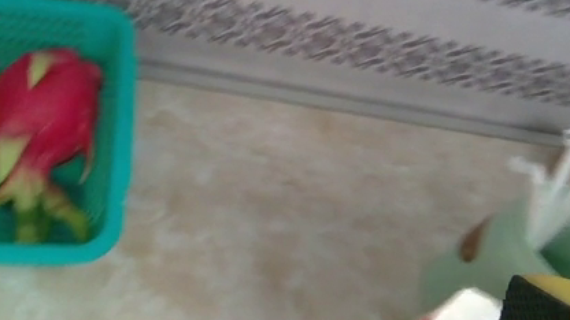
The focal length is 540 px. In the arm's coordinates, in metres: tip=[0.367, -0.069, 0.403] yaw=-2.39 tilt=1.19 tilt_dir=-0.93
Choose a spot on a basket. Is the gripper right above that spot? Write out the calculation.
Basket: pixel (113, 138)
Where the gripper would land: below the image
Gap right in the image ≈ -0.029 m
Gap up in the image ≈ 0.235 m
Image right, in the arm's axes = (cos(yaw), sin(yaw)) = (cos(-2.39), sin(-2.39)) = (-0.731, -0.683)
Image up, in the arm's axes = (-sin(yaw), cos(yaw)) = (0.683, -0.731)
Move = gap right × image right + gap up × image up = -0.029 × (-0.731, -0.683) + 0.235 × (0.683, -0.731) = (0.182, -0.152) m
Goal = tip + move = (0.367, -0.069) + (0.182, -0.152) = (0.549, -0.221) m
Length of the move = √(0.182² + (-0.152)²) = 0.237 m
Lined up (within 0.02 m)? 0.237 ≥ 0.02, so no
